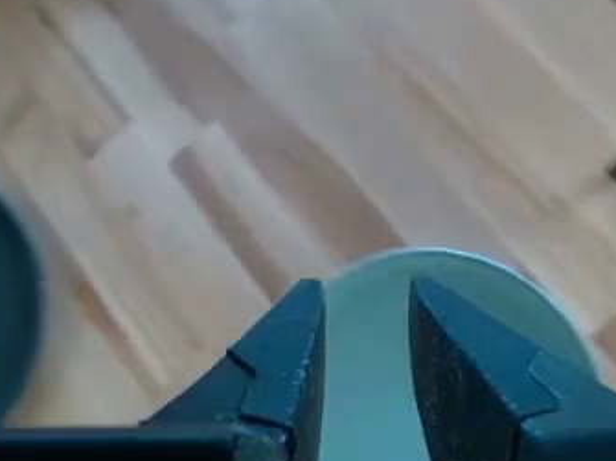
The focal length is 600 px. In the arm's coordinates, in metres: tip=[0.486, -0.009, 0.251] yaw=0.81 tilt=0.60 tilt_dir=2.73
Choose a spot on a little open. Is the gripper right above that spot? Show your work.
Little open: pixel (366, 327)
Where the gripper would land: (427, 318)
Offset right in the picture ≈ -0.036 m
Offset up in the picture ≈ -0.006 m
Picture right, in the arm's axes = (cos(yaw), sin(yaw)) = (cos(0.81), sin(0.81)) = (0.689, 0.724)
Picture up, in the arm's axes = (-sin(yaw), cos(yaw)) = (-0.724, 0.689)
Move = offset right · picture right + offset up · picture up = -0.036 · (0.689, 0.724) + (-0.006) · (-0.724, 0.689) = (-0.020, -0.030) m
Target = tip + move = (0.486, -0.009) + (-0.020, -0.030) = (0.466, -0.039) m
Distance to move = √((-0.020)² + (-0.030)²) = 0.036 m
Lined up (within 0.02 m)? 0.036 ≥ 0.02, so no
